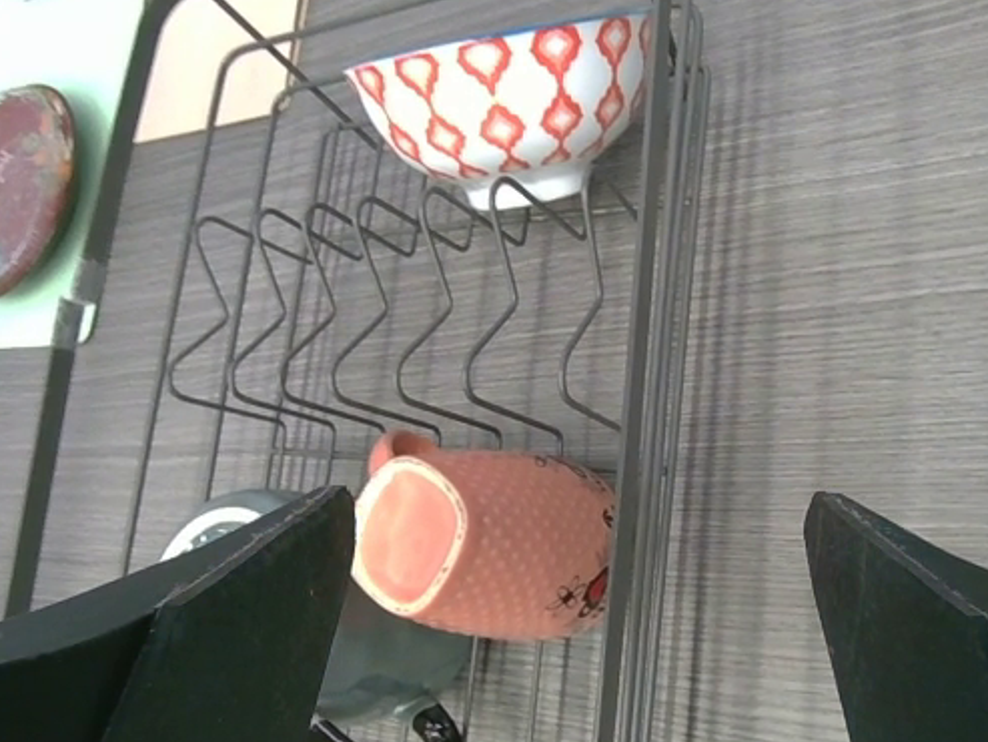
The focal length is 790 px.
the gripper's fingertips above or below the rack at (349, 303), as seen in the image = Below
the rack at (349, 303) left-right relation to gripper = Left
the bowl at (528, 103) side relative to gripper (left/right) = Left
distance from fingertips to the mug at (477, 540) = 81 mm
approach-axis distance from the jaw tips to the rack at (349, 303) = 226 mm
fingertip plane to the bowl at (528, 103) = 160 mm
